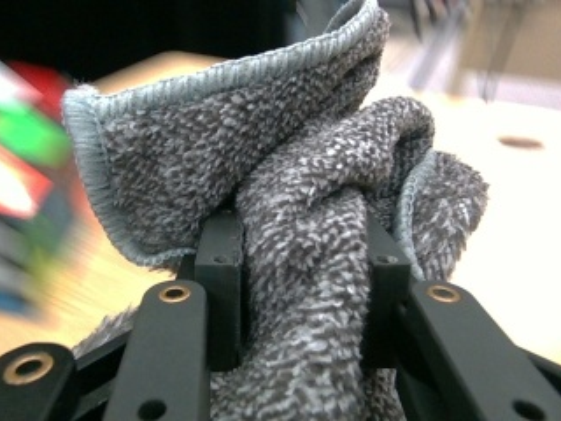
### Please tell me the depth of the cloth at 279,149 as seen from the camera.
9.2 centimeters

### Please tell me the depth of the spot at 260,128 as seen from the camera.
8.9 centimeters

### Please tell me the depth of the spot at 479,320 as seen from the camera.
6.6 centimeters

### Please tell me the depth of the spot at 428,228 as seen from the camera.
10.1 centimeters

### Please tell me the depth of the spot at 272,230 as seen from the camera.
7.7 centimeters

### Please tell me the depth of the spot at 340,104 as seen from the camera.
9.9 centimeters

